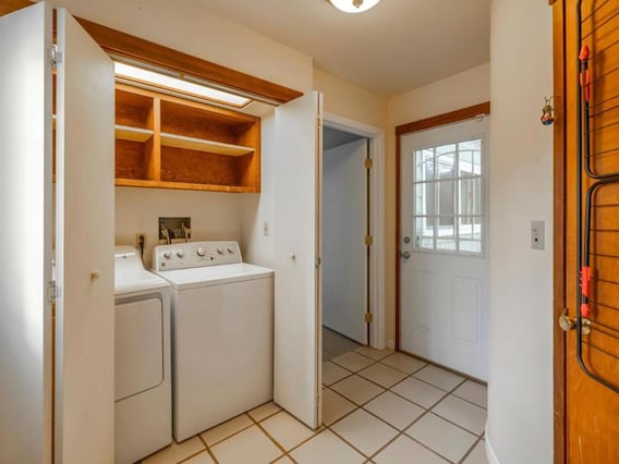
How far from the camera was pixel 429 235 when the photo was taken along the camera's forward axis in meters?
2.74

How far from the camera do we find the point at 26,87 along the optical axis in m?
1.04

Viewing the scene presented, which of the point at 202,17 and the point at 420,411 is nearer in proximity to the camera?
the point at 202,17

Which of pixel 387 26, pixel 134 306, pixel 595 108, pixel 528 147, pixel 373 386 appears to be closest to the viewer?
pixel 595 108

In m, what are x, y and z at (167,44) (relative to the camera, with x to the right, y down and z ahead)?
(-0.74, -0.98, 1.54)

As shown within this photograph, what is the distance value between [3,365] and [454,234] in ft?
9.34

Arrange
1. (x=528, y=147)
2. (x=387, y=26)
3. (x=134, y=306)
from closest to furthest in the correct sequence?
(x=528, y=147) < (x=134, y=306) < (x=387, y=26)

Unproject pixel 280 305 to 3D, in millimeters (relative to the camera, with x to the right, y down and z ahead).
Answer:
(-201, 509, 2061)

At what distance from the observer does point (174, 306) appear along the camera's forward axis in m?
1.75

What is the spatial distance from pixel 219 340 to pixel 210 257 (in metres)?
0.69

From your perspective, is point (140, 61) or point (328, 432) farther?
point (328, 432)

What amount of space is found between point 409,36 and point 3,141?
7.35 ft

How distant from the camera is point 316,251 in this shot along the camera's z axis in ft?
5.92

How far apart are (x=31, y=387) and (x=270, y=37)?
7.12 ft

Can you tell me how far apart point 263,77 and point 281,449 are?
2.25 metres

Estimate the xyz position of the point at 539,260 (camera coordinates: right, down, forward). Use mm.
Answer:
(954, 119, 1241)

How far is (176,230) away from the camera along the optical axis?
2316mm

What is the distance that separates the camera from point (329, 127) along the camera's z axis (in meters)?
2.93

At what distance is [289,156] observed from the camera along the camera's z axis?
77.9 inches

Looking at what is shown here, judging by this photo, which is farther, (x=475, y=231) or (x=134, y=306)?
(x=475, y=231)

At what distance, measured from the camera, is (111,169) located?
4.69ft

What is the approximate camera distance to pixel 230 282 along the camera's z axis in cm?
193

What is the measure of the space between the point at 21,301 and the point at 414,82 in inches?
118
